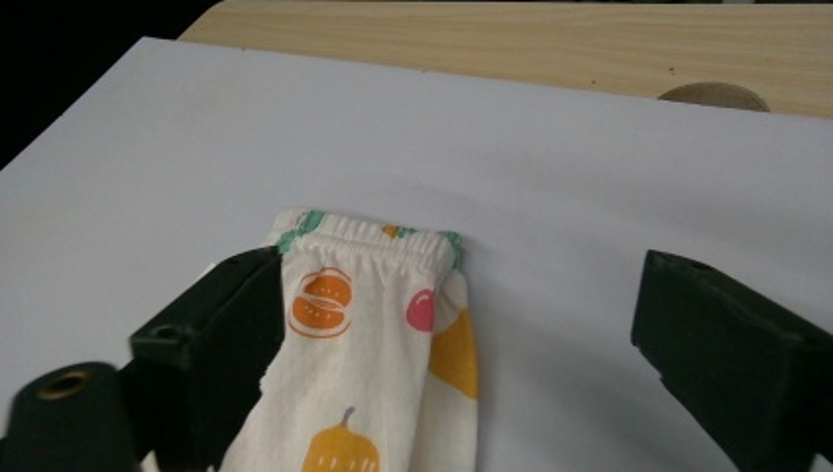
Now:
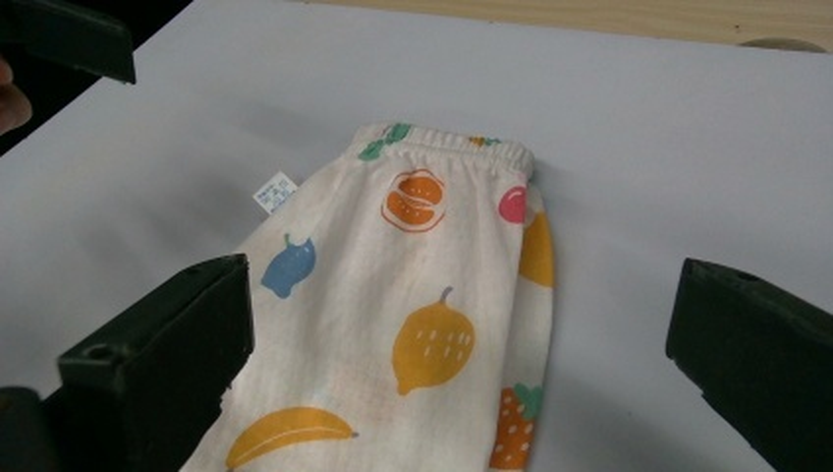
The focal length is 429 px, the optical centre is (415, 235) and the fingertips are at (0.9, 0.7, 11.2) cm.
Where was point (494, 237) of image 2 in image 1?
[399, 349]
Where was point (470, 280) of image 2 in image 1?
[374, 398]
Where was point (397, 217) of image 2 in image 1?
[304, 324]
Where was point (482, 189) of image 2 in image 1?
[389, 292]
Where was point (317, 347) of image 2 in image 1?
[233, 466]
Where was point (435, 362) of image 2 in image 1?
out of view
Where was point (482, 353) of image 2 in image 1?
out of view
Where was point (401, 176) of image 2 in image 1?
[308, 277]
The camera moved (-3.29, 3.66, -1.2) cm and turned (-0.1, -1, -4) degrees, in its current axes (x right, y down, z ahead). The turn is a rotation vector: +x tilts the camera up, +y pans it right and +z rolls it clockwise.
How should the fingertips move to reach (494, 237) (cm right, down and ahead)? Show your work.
Match in image 1: (399, 349)
Lens distortion: small
With the camera's turn undone = (399, 349) rotated by (0.1, 1, 4) degrees = (399, 347)
Shift in y = 347 − 237 = 110 px
Pixels from centre = 347 − 235 = 112 px
Depth = (focal length × move down − pixels from centre × move ahead) ÷ shift = (429 × 3.66 − 112 × (-1.2)) ÷ 110 = (1570.14 − (-134.4)) ÷ 110 = 1704.54 ÷ 110 = 15.5 cm
Right of the camera = (x − centre x) × depth ÷ focal length = (494 − 415) × 15.5 ÷ 429 = 2.9 cm
Down from the camera = (y − centre y) × depth ÷ focal length = (237 − 235) × 15.5 ÷ 429 = 0.1 cm
Offset = (right, down, depth) − fingertips = (2.9, 0.1, 15.5) − (0.9, 0.7, 11.2) = (2.0, -0.6, 4.3) cm
Between the fingers? no
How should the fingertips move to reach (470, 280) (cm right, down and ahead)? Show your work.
Match in image 1: (374, 398)
Lens distortion: small
With the camera's turn undone = (374, 398) rotated by (0.1, 1, 4) degrees = (370, 394)
Shift in y = 394 − 280 = 114 px
Pixels from centre = 394 − 235 = 159 px
Depth = (focal length × move down − pixels from centre × move ahead) ÷ shift = (429 × 3.66 − 159 × (-1.2)) ÷ 114 = (1570.14 − (-190.8)) ÷ 114 = 1760.94 ÷ 114 = 15.4 cm
Right of the camera = (x − centre x) × depth ÷ focal length = (470 − 415) × 15.4 ÷ 429 = 2.0 cm
Down from the camera = (y − centre y) × depth ÷ focal length = (280 − 235) × 15.4 ÷ 429 = 1.6 cm
Offset = (right, down, depth) − fingertips = (2.0, 1.6, 15.4) − (0.9, 0.7, 11.2) = (1.1, 0.9, 4.2) cm
Between the fingers? no
